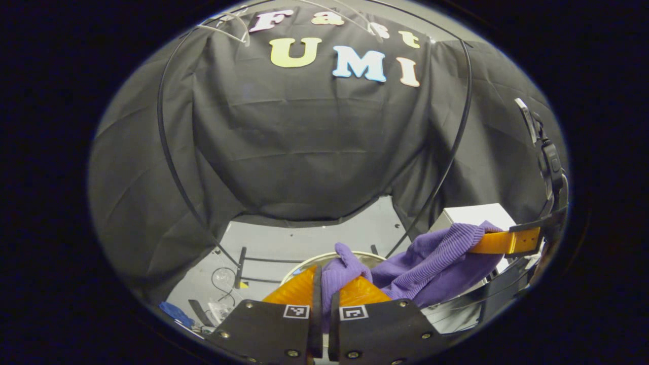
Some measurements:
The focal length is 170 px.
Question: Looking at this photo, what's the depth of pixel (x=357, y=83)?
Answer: 76.6 cm.

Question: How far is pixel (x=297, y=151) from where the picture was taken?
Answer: 92.3 cm.

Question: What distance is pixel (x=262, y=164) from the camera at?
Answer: 92.3 cm.

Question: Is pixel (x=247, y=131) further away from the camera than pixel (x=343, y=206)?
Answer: No.

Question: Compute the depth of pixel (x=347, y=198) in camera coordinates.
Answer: 120.8 cm.

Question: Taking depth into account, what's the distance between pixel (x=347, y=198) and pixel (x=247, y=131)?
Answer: 86.7 cm.

